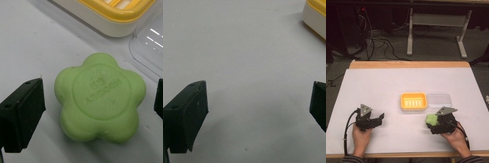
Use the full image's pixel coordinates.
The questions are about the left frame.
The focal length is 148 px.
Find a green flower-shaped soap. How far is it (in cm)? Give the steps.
Position in the image: (99, 97)
Opposite edges: (55, 96), (142, 98)
Size in the image = √((142 - 55)² + (98 - 96)²) = 87 px
Real size ≈ 5.9 cm
Distance = focal length × real size / size in the image = 148 × 5.9 / 87 = 10.0 cm
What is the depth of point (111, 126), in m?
0.087
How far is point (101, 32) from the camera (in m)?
0.159
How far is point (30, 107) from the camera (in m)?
0.076
